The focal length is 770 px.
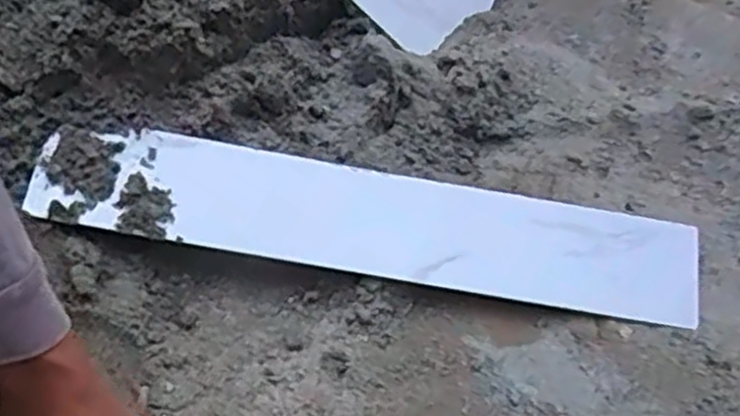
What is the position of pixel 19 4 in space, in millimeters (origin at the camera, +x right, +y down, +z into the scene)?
(-316, -183, 693)

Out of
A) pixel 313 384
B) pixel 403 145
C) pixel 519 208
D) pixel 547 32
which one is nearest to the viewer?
pixel 313 384

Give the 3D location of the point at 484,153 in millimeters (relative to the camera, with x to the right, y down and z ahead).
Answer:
(124, -59, 834)

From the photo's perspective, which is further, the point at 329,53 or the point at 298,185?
the point at 329,53

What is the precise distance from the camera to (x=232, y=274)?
700 mm

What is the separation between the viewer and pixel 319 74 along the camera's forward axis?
0.81m

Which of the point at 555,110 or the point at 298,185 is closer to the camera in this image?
the point at 298,185

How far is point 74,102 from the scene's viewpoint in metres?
0.69

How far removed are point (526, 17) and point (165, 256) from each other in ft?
1.80

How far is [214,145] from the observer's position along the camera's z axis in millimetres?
713

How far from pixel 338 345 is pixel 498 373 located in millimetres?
140

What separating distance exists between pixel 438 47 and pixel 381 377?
417 millimetres

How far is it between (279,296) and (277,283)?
0.01 m

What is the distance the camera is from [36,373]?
384mm

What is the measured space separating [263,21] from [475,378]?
1.326 feet

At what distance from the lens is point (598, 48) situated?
94.3 cm

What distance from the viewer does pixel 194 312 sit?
0.69m

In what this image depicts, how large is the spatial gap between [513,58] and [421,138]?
17.6cm

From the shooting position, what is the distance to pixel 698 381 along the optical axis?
0.67 metres

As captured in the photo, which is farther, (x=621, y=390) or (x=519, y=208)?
(x=519, y=208)

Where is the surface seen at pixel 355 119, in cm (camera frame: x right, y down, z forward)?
(-1.4, -9.0, 78.2)

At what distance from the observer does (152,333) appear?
64.9 cm

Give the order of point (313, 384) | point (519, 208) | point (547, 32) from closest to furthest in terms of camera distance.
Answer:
point (313, 384)
point (519, 208)
point (547, 32)
